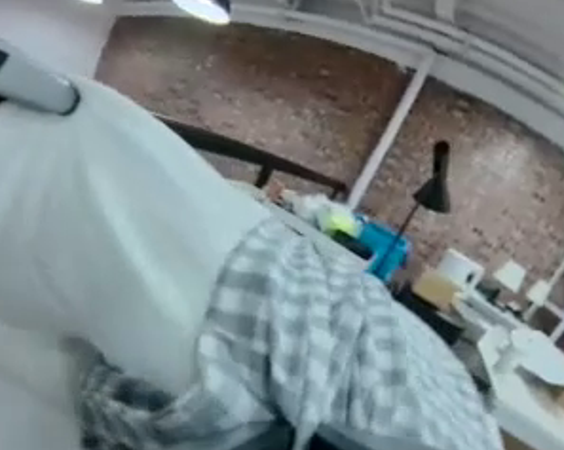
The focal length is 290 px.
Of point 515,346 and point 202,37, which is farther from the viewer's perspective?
point 202,37

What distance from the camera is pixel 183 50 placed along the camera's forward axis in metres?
4.16

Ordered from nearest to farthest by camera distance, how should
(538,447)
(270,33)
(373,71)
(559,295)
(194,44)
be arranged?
(538,447) → (559,295) → (373,71) → (270,33) → (194,44)

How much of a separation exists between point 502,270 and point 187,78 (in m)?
4.54

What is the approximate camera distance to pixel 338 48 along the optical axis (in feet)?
10.16

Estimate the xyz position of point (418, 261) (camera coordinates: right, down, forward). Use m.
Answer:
(1.385, 0.330, 2.706)

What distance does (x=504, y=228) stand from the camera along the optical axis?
233.9 centimetres

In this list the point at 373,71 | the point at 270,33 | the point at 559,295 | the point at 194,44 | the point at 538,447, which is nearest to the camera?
the point at 538,447

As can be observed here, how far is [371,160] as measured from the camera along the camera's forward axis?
2809 mm

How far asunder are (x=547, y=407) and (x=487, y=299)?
145.7cm

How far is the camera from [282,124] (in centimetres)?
341.5

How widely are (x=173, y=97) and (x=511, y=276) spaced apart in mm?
4720

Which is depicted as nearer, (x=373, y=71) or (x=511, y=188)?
(x=511, y=188)

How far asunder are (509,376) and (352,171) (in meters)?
2.59

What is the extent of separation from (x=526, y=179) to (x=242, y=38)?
3.75 meters

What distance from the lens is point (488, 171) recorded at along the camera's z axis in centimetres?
241.8

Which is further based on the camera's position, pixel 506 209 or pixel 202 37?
pixel 202 37

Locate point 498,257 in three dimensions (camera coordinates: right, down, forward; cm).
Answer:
(209.8, 23.1, 235.5)

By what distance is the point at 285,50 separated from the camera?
11.130 ft

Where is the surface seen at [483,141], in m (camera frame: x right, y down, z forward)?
(1.914, -0.891, 2.443)

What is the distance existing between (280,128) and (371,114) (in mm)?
1057

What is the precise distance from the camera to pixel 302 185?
328.8cm

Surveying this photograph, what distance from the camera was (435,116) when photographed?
2.65m
